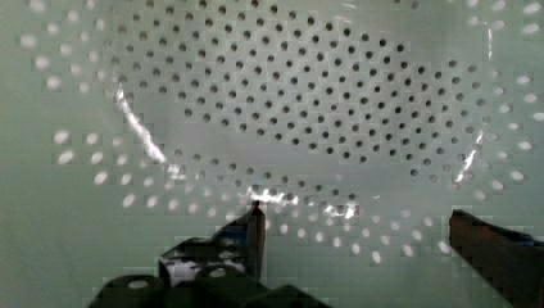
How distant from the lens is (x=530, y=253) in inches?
4.73

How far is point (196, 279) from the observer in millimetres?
103

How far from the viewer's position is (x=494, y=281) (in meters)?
0.139

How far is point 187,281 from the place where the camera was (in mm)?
105

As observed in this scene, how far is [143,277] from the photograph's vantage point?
0.323ft

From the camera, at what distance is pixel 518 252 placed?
0.410ft

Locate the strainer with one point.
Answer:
(289, 109)

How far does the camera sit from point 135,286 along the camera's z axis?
0.314 ft
